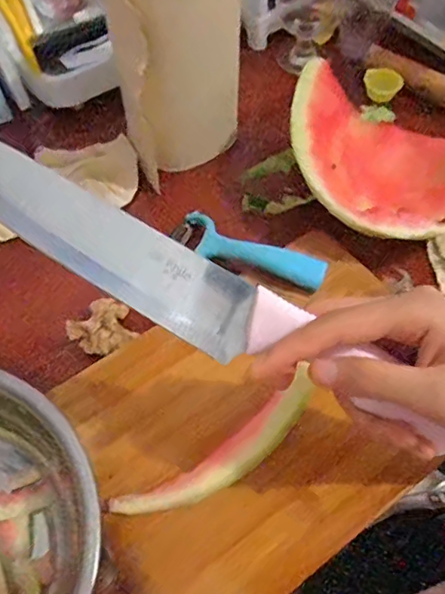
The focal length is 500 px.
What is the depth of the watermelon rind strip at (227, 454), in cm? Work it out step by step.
Edges: (111, 514), (308, 373)
Actual size: about 15.5 cm
Size in pixels = sqrt((308 - 111)^2 + (514 - 373)^2) = 242 px
Distance = focal length * actual size / size in pixels = 500 * 15.5 / 242 = 32.0 cm
